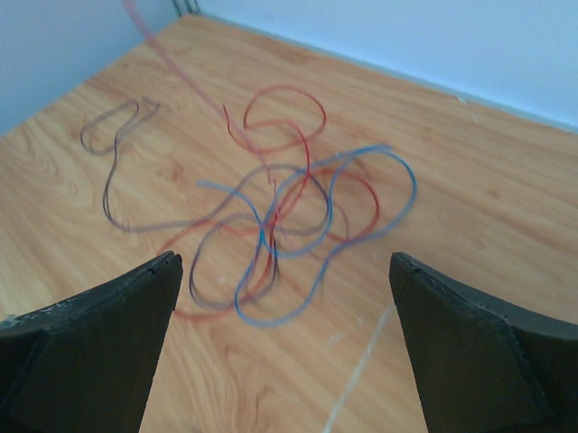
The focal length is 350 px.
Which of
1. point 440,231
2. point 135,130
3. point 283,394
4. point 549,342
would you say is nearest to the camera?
point 549,342

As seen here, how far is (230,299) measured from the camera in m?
0.278

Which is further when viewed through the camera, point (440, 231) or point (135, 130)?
point (135, 130)

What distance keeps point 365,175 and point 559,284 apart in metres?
0.166

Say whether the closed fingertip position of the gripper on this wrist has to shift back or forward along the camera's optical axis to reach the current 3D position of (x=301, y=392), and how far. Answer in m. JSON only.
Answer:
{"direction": "forward", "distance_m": 0.081}

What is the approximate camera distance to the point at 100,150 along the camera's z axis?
0.423 m

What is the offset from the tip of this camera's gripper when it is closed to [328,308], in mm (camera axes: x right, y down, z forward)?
(37, 51, 110)

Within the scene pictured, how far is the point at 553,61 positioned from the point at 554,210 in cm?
13.7

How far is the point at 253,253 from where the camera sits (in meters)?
0.299

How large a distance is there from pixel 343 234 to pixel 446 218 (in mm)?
84

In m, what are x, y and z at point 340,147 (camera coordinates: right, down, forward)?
(0.053, -0.067, 0.350)

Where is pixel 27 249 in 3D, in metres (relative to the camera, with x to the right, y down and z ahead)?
(-0.263, 0.036, 0.353)

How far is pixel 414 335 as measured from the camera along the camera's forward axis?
0.402 ft

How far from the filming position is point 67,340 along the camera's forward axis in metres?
0.074

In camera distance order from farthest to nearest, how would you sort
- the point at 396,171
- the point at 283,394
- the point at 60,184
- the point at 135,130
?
the point at 135,130, the point at 60,184, the point at 396,171, the point at 283,394

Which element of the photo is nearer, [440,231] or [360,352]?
[360,352]

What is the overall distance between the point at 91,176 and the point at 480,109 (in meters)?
0.422

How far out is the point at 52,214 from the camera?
37.4 cm

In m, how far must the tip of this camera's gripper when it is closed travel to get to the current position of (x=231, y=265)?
0.155

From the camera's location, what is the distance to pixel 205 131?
40.6 cm

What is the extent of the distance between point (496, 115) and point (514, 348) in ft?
1.086

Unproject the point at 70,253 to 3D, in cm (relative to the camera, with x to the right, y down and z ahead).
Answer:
(-20.9, 3.9, 33.7)

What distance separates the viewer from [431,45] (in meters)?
0.371

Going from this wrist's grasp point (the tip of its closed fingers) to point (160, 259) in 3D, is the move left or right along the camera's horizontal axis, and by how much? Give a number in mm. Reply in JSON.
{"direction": "left", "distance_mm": 40}

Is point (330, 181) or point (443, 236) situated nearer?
point (443, 236)

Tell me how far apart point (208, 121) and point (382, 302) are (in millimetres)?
287

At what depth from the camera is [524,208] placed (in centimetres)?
27.5
